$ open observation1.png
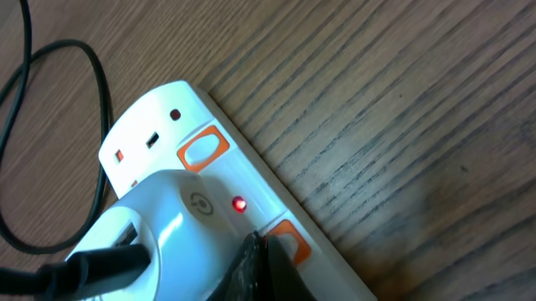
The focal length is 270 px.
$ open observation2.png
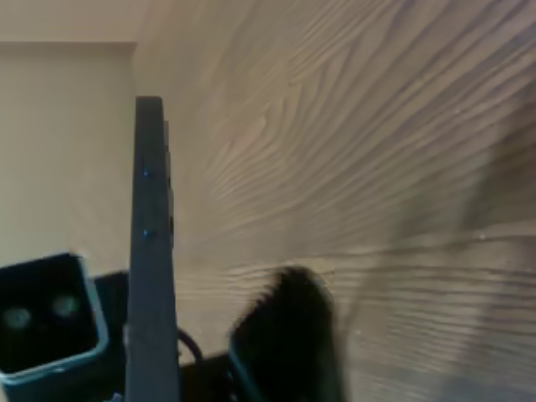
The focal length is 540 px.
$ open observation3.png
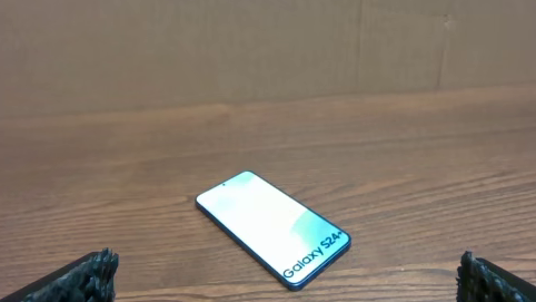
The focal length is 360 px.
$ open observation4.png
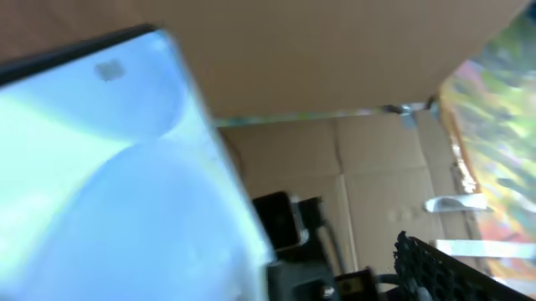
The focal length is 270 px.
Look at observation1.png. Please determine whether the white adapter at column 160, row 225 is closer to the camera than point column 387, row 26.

yes

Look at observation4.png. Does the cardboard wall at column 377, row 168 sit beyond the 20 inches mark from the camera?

yes

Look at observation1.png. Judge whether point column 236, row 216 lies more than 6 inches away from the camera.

no

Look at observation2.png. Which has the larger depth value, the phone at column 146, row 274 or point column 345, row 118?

point column 345, row 118

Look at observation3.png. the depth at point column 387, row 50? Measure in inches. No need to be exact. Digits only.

23

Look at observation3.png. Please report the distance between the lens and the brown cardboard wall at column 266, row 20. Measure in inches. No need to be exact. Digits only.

22

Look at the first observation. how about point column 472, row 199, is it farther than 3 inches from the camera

yes

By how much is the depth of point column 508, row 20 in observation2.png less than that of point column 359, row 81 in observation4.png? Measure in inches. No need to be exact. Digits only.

22

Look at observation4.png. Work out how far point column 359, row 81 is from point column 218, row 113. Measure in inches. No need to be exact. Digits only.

18

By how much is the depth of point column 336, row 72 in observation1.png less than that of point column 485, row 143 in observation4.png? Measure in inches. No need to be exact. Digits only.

34

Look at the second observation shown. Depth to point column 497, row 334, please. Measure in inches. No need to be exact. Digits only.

10

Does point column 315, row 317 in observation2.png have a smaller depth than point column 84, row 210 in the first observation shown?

yes

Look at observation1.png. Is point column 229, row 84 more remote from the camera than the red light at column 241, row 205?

yes

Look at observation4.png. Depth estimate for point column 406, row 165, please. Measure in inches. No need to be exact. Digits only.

38

